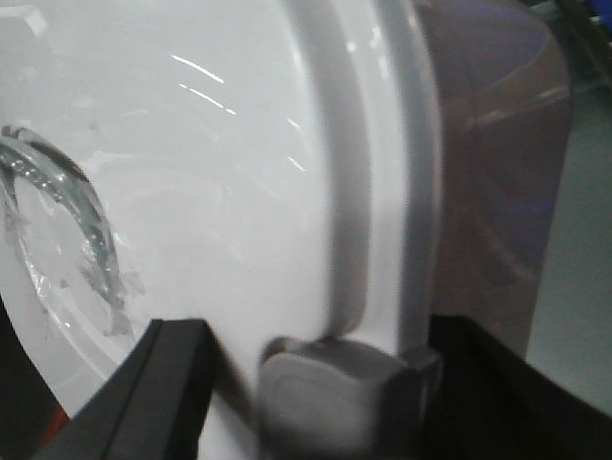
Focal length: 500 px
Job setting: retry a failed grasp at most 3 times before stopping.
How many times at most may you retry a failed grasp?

At most 3 times

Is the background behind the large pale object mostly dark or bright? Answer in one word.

Dark

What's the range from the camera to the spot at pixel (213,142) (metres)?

0.092 meters.

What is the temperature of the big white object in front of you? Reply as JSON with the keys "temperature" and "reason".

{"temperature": null, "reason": "A photo can't show how warm or cold the object is."}

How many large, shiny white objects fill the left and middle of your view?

There is one large, shiny white object.

